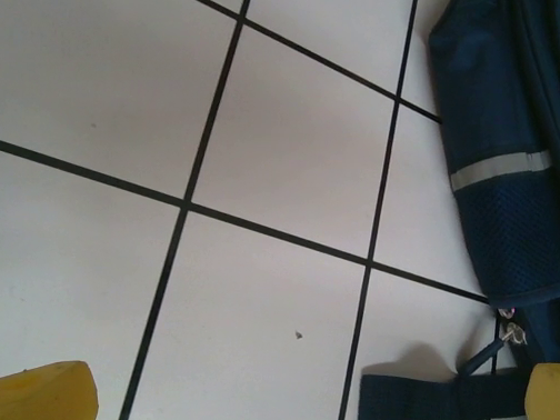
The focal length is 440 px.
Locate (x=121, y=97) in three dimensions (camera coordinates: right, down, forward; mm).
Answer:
(-68, -49, 195)

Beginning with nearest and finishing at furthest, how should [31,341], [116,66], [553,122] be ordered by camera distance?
[31,341]
[116,66]
[553,122]

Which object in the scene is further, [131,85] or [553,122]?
[553,122]

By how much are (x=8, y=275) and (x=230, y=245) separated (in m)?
0.086

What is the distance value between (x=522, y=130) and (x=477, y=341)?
0.124 meters

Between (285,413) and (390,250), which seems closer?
(285,413)

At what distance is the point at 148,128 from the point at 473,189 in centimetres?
17.5

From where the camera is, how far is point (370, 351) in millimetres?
221

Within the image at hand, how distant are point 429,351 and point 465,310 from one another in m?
0.036

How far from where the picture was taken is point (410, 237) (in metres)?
0.244

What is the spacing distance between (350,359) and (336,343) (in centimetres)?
1.1

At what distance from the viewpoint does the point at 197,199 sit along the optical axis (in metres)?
0.200

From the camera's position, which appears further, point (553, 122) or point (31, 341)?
point (553, 122)

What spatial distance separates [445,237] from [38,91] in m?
0.216

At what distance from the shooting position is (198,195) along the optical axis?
7.90 inches

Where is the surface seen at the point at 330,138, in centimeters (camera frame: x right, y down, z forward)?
(2.7, -3.8, 23.4)

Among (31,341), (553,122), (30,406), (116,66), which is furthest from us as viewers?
(553,122)

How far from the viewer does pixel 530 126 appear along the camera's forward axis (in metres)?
0.240

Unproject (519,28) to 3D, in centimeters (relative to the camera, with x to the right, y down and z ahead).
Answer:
(13.4, -10.1, 24.0)

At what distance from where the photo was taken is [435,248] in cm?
24.9

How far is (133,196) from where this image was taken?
190 mm

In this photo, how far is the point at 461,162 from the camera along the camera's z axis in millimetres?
249

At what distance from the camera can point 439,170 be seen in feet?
0.854
